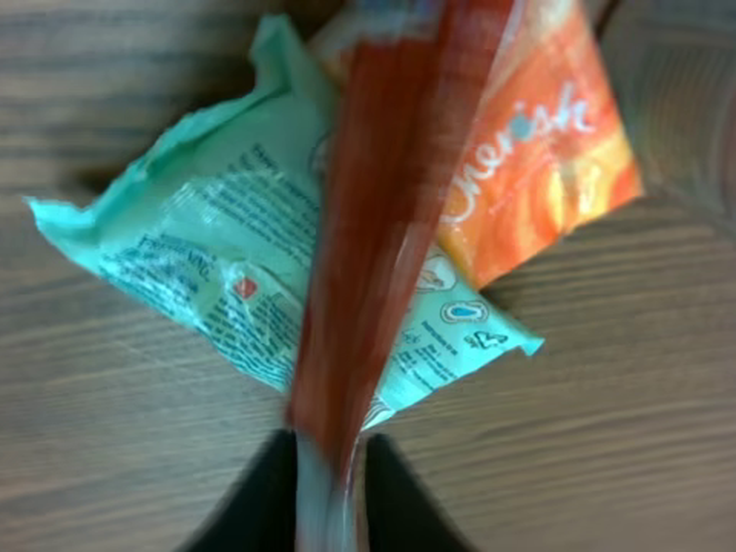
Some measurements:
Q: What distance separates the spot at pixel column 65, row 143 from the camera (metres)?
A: Approx. 0.118 m.
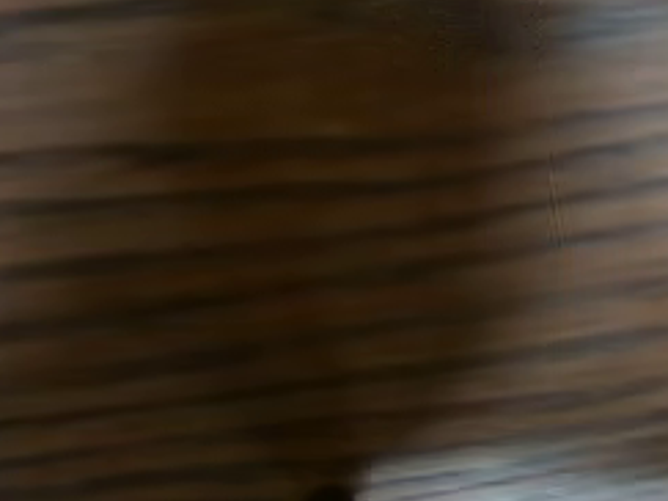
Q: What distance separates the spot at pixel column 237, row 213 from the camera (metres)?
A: Approx. 0.096 m.
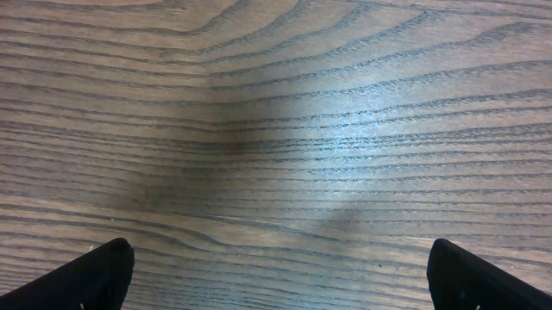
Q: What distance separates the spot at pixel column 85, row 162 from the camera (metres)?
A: Approx. 0.151 m.
